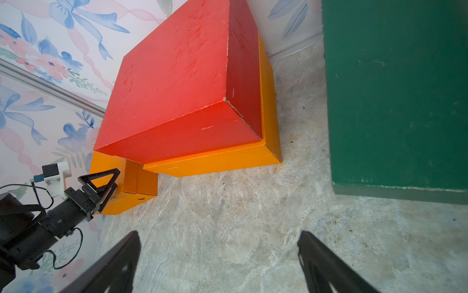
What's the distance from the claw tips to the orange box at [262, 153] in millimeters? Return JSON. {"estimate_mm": 220}
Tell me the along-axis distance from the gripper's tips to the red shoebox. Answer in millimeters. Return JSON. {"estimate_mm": 149}
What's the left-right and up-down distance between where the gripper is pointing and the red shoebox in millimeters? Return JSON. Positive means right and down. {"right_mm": -53, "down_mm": -36}
